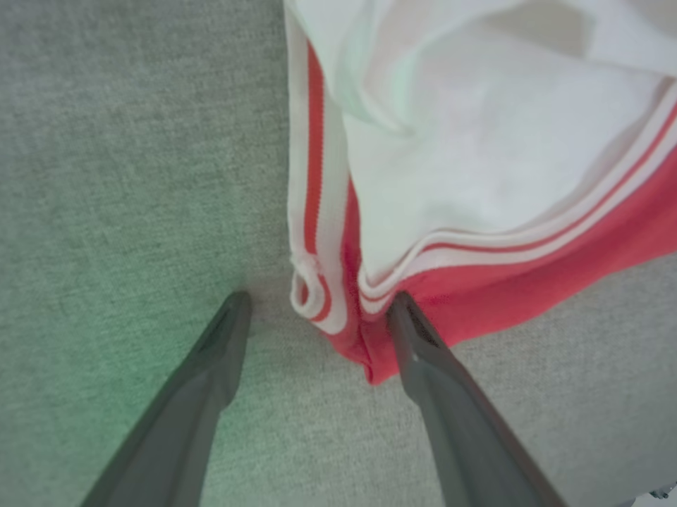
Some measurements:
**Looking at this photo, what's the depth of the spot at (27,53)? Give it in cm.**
7.0 cm

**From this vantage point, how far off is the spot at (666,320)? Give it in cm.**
13.4 cm

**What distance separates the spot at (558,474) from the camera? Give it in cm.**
14.0 cm

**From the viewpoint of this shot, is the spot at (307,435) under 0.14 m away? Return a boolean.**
true

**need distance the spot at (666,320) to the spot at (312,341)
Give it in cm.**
14.1 cm

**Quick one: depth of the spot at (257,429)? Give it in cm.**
10.5 cm

